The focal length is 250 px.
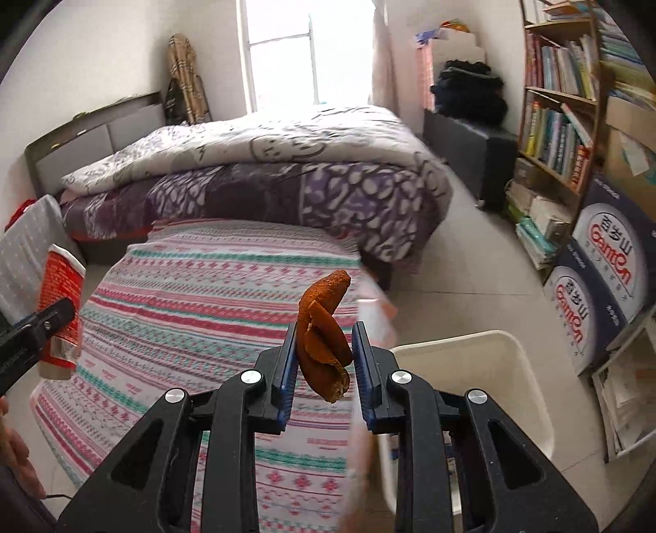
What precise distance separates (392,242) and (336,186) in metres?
0.17

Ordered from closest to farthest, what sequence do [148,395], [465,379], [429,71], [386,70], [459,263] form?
[148,395]
[465,379]
[459,263]
[429,71]
[386,70]

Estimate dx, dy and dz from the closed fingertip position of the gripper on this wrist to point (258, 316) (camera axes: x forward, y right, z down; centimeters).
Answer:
(22.8, -10.3, 3.5)

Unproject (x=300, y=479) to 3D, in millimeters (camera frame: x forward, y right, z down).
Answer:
(188, -28, 213)

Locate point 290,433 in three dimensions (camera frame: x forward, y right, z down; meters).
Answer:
(0.230, -0.041, 0.179)

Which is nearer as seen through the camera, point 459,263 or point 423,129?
point 459,263

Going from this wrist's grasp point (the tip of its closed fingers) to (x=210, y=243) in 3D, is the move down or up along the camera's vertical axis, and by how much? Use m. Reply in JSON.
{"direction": "up", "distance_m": 0.089}

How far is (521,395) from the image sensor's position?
0.24 meters

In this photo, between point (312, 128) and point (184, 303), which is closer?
point (184, 303)

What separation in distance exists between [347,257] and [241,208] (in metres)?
0.31

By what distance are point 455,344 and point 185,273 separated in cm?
47.2

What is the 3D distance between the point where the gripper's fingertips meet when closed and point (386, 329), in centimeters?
23.3

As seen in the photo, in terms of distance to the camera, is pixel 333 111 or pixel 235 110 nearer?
pixel 333 111

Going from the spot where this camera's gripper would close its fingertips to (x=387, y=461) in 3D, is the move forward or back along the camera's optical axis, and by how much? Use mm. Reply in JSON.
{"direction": "forward", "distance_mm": 68}

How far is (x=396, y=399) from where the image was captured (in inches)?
2.70

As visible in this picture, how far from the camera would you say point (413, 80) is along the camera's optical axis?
1.79m

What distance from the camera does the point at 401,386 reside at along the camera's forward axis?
6.9 cm

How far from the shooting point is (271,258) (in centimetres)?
44.6

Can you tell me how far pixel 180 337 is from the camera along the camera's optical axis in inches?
12.95

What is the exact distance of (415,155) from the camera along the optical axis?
0.56 m

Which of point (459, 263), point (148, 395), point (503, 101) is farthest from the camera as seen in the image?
point (503, 101)

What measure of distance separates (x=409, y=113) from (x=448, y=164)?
0.94m

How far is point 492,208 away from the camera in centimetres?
106.9

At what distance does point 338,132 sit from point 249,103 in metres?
2.27

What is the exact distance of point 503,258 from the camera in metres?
0.81

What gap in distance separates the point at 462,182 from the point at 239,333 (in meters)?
1.51

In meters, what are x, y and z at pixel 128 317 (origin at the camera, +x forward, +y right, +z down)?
(0.355, -0.373, 0.092)
